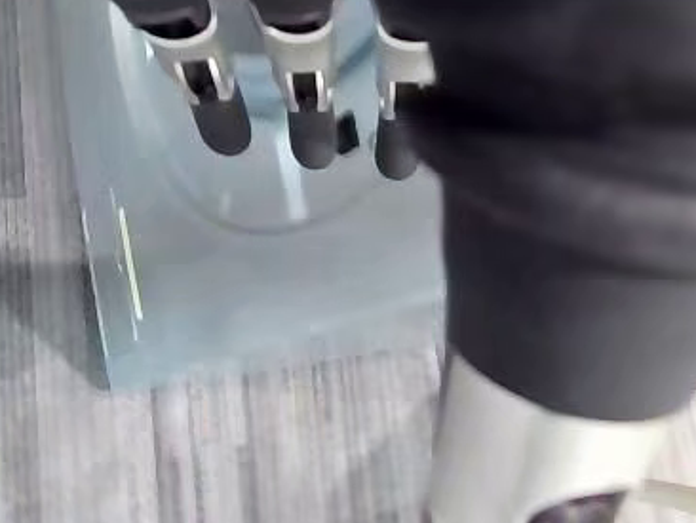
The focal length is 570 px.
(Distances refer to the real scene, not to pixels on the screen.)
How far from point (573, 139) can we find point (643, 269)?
0.044ft

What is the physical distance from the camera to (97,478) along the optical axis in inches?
21.83

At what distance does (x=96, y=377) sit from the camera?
0.574m

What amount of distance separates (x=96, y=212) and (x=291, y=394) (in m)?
0.290

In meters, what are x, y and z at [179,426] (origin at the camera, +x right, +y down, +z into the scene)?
(-0.173, 0.172, 0.601)

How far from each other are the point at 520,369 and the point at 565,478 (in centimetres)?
1.4

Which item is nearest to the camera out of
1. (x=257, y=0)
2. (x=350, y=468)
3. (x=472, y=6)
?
(x=472, y=6)

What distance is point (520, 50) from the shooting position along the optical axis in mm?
45

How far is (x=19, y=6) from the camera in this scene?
0.617m

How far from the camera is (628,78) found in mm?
43

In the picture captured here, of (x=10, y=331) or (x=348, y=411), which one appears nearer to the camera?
(x=10, y=331)

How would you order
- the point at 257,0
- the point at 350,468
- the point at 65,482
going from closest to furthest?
the point at 257,0
the point at 65,482
the point at 350,468

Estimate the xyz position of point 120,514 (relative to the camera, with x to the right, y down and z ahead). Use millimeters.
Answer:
(-215, 241, 557)

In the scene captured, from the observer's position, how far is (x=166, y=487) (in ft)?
1.907

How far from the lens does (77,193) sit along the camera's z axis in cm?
60.4

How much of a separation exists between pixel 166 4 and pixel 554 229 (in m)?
0.061

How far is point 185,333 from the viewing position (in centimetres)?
51.2

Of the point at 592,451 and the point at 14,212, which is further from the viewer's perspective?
the point at 14,212

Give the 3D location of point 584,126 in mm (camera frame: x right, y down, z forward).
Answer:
(19, -11, 46)

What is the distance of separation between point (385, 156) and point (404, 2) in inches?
2.98

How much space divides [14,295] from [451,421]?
58.5 centimetres

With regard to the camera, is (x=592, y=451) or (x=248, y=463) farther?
(x=248, y=463)

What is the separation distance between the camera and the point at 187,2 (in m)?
0.079
